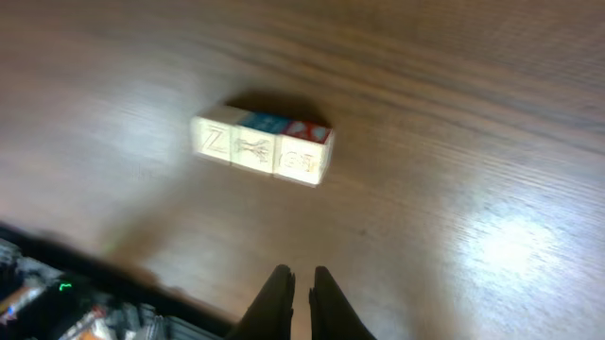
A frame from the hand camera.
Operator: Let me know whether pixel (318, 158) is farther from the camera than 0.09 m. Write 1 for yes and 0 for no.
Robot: 1
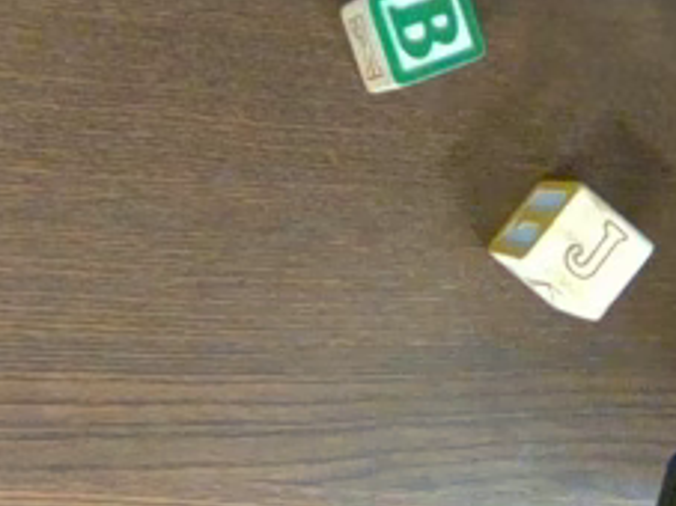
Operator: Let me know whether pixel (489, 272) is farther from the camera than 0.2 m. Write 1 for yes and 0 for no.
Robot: 1
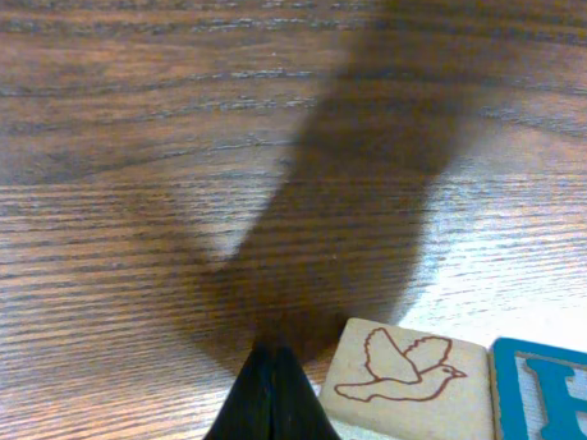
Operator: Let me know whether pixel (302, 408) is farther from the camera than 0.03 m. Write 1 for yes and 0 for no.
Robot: 1
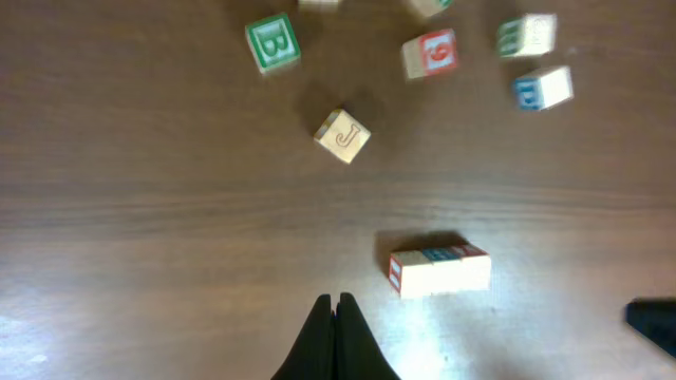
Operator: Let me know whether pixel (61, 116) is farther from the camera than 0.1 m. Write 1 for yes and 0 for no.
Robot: 1
